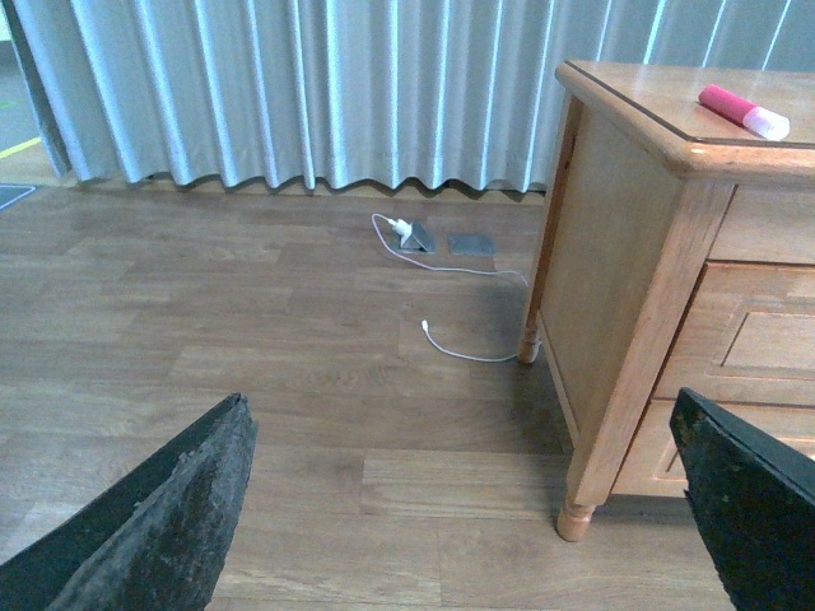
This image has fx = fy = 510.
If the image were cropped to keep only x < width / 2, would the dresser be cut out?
Yes
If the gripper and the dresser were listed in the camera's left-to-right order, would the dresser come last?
Yes
